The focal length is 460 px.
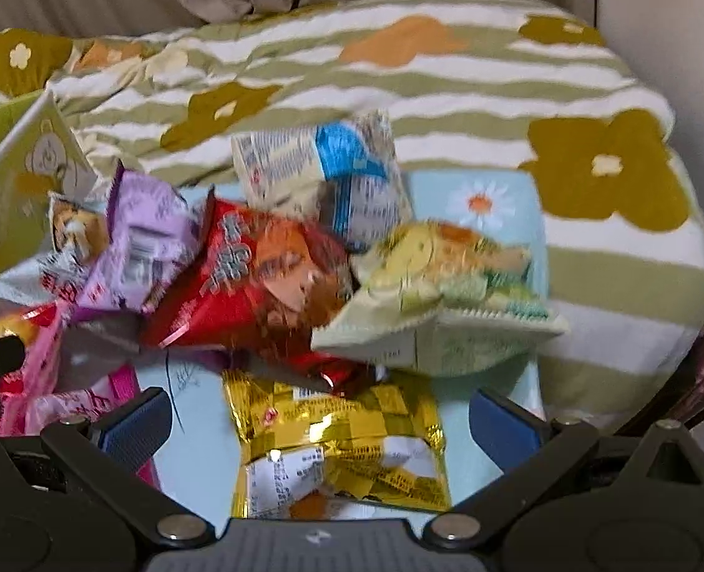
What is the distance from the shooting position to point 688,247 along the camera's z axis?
1.581 ft

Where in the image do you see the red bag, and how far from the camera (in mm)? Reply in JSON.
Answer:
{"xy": [260, 279], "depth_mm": 221}

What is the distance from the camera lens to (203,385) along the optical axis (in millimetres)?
273

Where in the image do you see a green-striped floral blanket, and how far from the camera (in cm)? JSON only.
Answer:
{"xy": [435, 67], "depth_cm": 80.5}

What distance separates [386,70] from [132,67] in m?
0.659

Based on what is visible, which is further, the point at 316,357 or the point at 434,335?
the point at 316,357

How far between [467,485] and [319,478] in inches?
3.12

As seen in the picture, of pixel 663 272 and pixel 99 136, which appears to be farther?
pixel 99 136

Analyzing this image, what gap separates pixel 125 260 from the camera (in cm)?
24.6

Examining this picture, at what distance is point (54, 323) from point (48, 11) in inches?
63.73

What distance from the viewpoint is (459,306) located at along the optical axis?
0.199 meters

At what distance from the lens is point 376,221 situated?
0.289 metres

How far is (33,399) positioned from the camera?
0.225 meters

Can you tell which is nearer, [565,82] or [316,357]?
[316,357]

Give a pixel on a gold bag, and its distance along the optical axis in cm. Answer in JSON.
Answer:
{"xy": [341, 441], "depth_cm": 19.1}

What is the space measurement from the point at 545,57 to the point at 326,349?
85.9cm

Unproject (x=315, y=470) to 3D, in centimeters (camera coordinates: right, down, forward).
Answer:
(-1.5, 7.8, 18.6)

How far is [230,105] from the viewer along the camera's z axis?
2.754 ft

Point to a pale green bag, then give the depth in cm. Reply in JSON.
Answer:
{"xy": [441, 286], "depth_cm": 20.1}

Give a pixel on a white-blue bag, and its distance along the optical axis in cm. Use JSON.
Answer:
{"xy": [329, 173], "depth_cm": 26.9}

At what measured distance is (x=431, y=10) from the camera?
0.941m

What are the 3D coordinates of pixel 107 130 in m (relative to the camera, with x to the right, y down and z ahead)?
(-0.529, -0.343, 0.878)
